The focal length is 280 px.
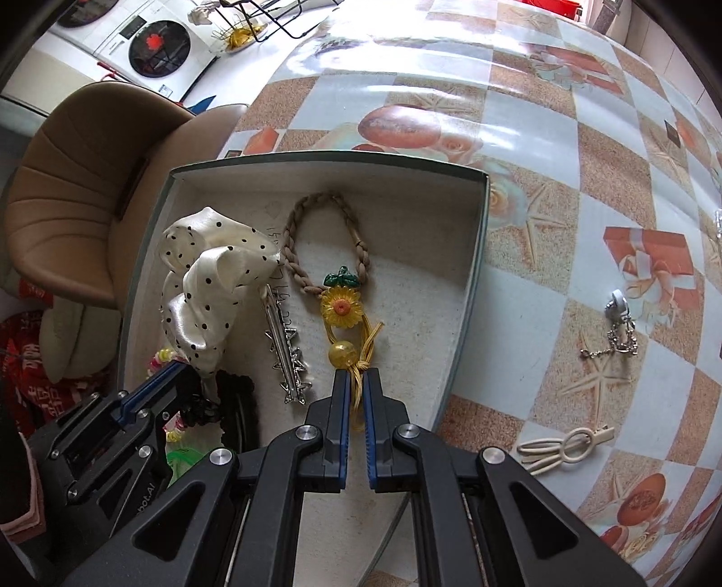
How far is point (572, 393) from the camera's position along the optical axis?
0.327ft

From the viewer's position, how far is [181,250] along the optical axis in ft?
0.401

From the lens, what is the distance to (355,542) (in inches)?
4.71

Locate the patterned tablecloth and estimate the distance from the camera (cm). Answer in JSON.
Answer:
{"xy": [542, 136], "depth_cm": 11.4}

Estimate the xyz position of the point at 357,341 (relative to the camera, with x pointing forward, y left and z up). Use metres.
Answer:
(0.132, -0.002, -0.016)

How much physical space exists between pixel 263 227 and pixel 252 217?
13 mm

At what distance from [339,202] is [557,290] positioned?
0.392 ft

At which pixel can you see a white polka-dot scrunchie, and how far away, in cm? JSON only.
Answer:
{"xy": [212, 276], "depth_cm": 10.3}

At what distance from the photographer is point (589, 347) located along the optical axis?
3.91 inches

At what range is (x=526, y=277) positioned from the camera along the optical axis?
11.4 cm

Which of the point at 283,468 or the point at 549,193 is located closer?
the point at 283,468

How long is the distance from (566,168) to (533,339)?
0.335ft

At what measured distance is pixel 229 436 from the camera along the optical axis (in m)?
0.141

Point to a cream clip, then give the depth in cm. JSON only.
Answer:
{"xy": [564, 447], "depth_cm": 9.4}

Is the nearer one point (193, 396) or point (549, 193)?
point (549, 193)

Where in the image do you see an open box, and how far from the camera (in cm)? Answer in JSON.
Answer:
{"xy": [469, 289], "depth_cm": 9.3}

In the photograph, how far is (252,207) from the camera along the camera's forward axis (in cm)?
15.6

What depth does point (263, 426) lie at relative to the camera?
0.142 metres

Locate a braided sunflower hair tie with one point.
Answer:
[341,307]

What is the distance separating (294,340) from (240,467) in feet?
0.265

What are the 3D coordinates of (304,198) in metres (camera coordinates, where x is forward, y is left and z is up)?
(0.142, 0.027, 0.060)

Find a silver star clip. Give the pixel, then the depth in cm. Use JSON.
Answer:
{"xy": [287, 350], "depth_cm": 13.6}

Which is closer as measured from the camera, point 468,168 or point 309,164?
point 468,168
